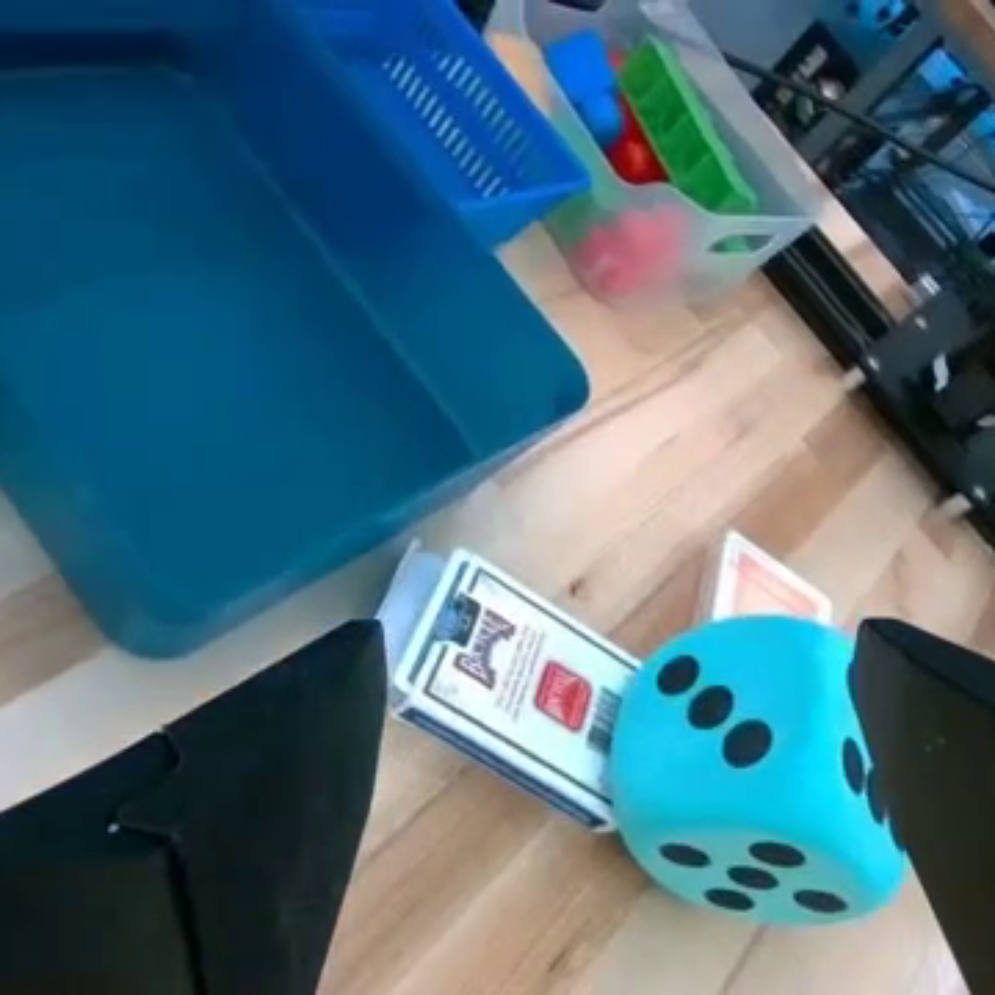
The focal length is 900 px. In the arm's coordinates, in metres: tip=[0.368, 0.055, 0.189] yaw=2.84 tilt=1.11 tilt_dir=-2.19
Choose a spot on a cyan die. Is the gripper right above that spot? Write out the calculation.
Cyan die: pixel (758, 830)
Spot straight below the gripper: (201, 960)
Gap right in the image ≈ 0.135 m
Gap up in the image ≈ 0.038 m
Image right, in the arm's axes = (cos(yaw), sin(yaw)) = (cos(2.84), sin(2.84)) = (-0.955, 0.297)
Image up, in the arm's axes = (-sin(yaw), cos(yaw)) = (-0.297, -0.955)
Move = gap right * image right + gap up * image up = 0.135 * (-0.955, 0.297) + 0.038 * (-0.297, -0.955) = (-0.140, 0.004) m
Goal = tip + move = (0.368, 0.055) + (-0.140, 0.004) = (0.228, 0.059) m
Length of the move = sqrt((-0.140)^2 + 0.004^2) = 0.140 m
Lined up (within 0.02 m)? 0.140 >= 0.02, so no
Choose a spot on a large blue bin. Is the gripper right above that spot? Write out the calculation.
Large blue bin: pixel (244, 363)
Spot straight below the gripper: (201, 960)
Gap right in the image ≈ -0.036 m (as if seen from straight overhead; perspective puts the point's pixel right of the landing spot)
Gap up in the image ≈ 0.204 m
Image right, in the arm's axes = (cos(yaw), sin(yaw)) = (cos(2.84), sin(2.84)) = (-0.955, 0.297)
Image up, in the arm's axes = (-sin(yaw), cos(yaw)) = (-0.297, -0.955)
Move = gap right * image right + gap up * image up = -0.036 * (-0.955, 0.297) + 0.204 * (-0.297, -0.955) = (-0.026, -0.206) m
Goal = tip + move = (0.368, 0.055) + (-0.026, -0.206) = (0.342, -0.151) m
Length of the move = sqrt((-0.026)^2 + (-0.206)^2) = 0.208 m
Lined up (within 0.02 m)? 0.208 >= 0.02, so no
